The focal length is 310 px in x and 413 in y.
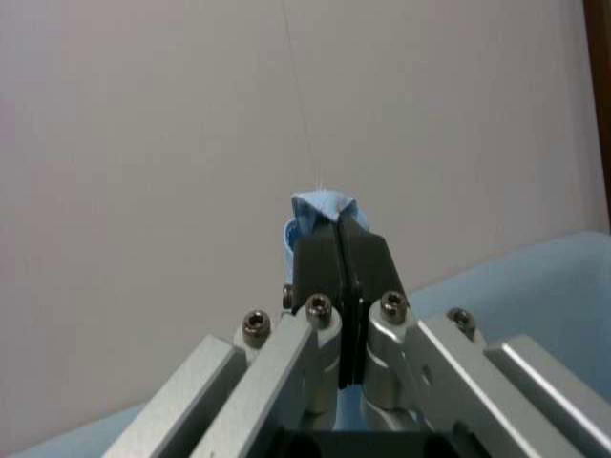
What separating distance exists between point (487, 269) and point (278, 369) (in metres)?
0.77

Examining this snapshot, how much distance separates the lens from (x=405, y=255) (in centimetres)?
71.5

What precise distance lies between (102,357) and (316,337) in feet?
2.16

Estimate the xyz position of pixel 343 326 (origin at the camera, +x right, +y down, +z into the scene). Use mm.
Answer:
(14, 25, 107)

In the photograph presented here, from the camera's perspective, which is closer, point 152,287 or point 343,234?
point 343,234

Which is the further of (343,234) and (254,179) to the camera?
(254,179)

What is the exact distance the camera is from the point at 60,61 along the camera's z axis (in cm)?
58.9

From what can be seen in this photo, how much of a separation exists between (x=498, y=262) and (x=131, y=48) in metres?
0.86

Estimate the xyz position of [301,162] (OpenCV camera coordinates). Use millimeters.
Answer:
(-3, -110, 669)

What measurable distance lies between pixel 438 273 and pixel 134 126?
70.5 centimetres

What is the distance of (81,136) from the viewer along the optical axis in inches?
23.35

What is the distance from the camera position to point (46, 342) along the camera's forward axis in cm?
57.8

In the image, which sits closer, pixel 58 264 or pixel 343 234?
pixel 343 234

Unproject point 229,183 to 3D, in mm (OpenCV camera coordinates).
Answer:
(-151, -72, 639)

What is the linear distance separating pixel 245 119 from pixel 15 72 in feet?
1.41

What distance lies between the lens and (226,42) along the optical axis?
0.64m

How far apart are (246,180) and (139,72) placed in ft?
0.86

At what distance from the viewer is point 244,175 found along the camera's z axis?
25.42 inches

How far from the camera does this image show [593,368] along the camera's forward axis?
67.3 centimetres

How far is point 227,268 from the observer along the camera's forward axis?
63.5 centimetres

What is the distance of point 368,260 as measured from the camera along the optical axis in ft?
0.39
